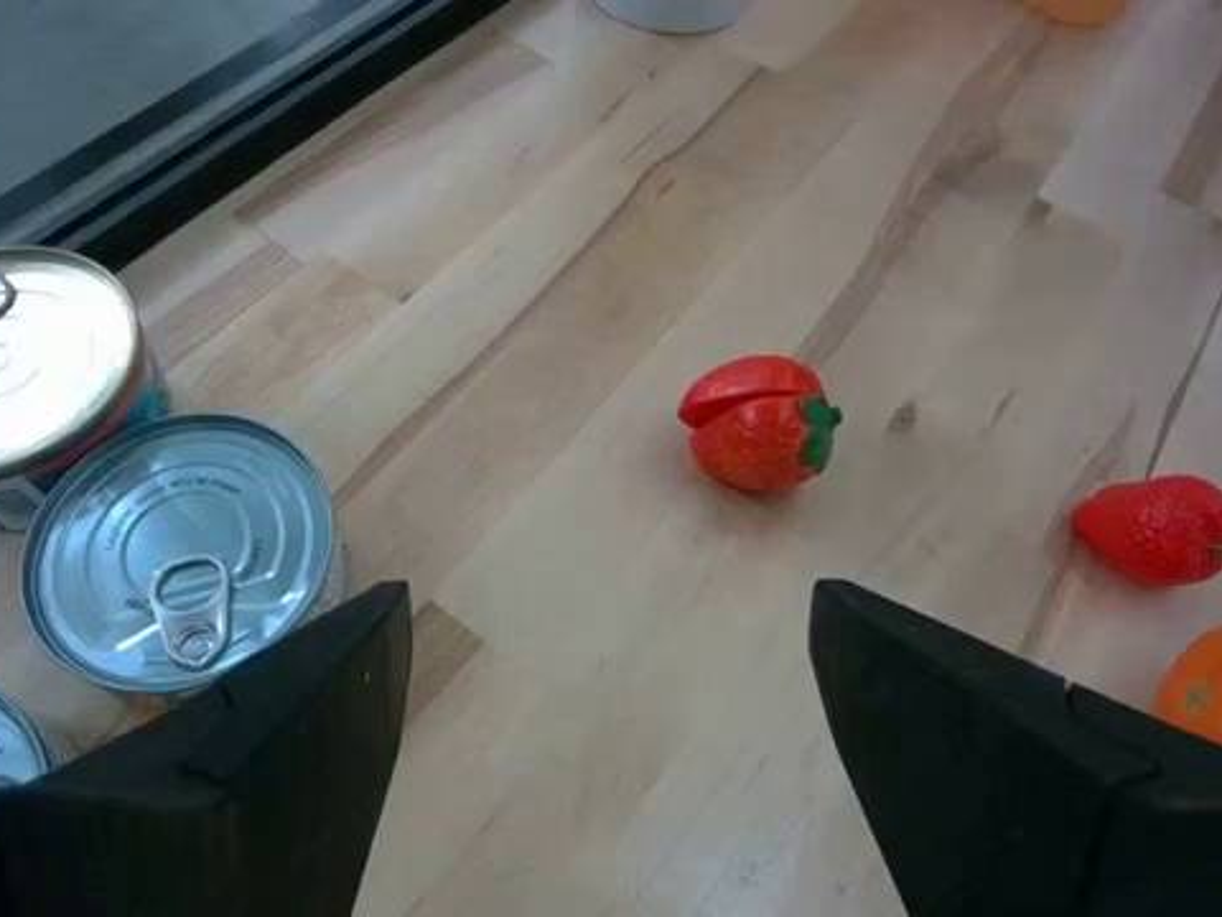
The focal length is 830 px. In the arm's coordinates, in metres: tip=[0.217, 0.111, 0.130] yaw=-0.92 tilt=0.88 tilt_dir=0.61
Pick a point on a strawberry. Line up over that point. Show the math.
Strawberry: pixel (1159, 523)
Going straight down, the gripper lands at: (555, 793)
Offset right in the picture ≈ 0.191 m
Offset up in the picture ≈ 0.077 m
Picture right, in the arm's axes = (cos(yaw), sin(yaw)) = (cos(-0.92), sin(-0.92)) = (0.606, -0.796)
Picture up, in the arm's axes = (-sin(yaw), cos(yaw)) = (0.796, 0.606)
Move = offset right × picture right + offset up × picture up = 0.191 × (0.606, -0.796) + 0.077 × (0.796, 0.606) = (0.177, -0.105) m
Goal = tip + move = (0.217, 0.111) + (0.177, -0.105) = (0.394, 0.006) m
Distance to move = √(0.177² + (-0.105)²) = 0.206 m
Lined up before the move (within 0.02 m)? 0.206 ≥ 0.02, so no
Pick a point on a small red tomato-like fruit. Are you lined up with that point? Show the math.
Small red tomato-like fruit: pixel (757, 378)
Going straight down, the gripper lands at: (555, 793)
Offset right in the picture ≈ 0.064 m
Offset up in the picture ≈ 0.120 m
Picture right, in the arm's axes = (cos(yaw), sin(yaw)) = (cos(-0.92), sin(-0.92)) = (0.606, -0.796)
Picture up, in the arm's axes = (-sin(yaw), cos(yaw)) = (0.796, 0.606)
Move = offset right × picture right + offset up × picture up = 0.064 × (0.606, -0.796) + 0.120 × (0.796, 0.606) = (0.134, 0.022) m
Goal = tip + move = (0.217, 0.111) + (0.134, 0.022) = (0.351, 0.133) m
Distance to move = √(0.134² + 0.022²) = 0.136 m
Lined up (within 0.02 m)? 0.136 ≥ 0.02, so no
